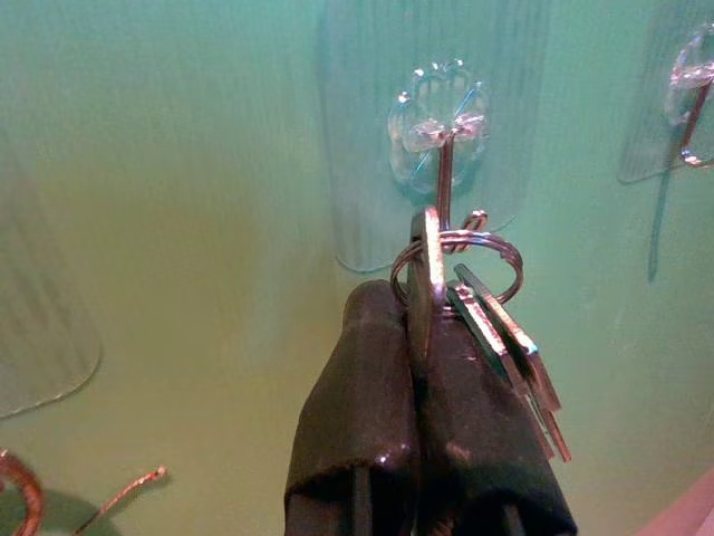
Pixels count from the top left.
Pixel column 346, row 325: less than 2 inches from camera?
no
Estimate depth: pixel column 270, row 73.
roughly 4.0 inches
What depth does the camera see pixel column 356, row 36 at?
roughly 4.2 inches
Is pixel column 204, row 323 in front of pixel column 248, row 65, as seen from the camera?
no
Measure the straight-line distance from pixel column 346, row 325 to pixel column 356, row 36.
roughly 2.7 inches
